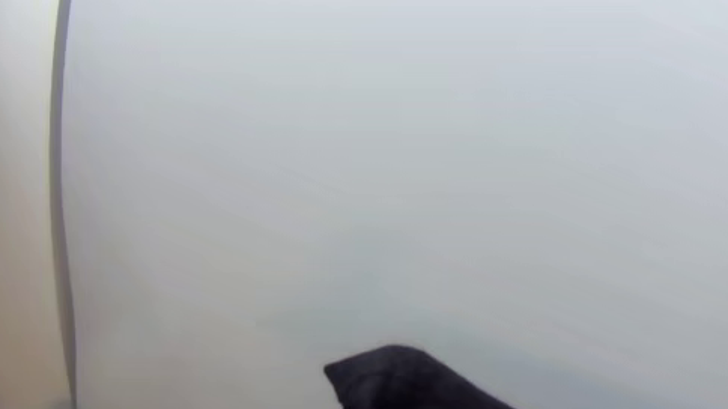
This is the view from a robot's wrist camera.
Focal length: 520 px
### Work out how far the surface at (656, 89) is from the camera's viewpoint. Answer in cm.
approx. 39.2 cm

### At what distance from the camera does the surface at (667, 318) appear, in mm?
approx. 422 mm

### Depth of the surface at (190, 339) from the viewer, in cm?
approx. 63.6 cm

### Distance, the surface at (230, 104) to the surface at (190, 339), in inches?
approx. 12.2 in

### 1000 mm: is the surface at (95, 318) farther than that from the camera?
nope

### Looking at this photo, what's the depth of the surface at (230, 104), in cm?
approx. 54.1 cm

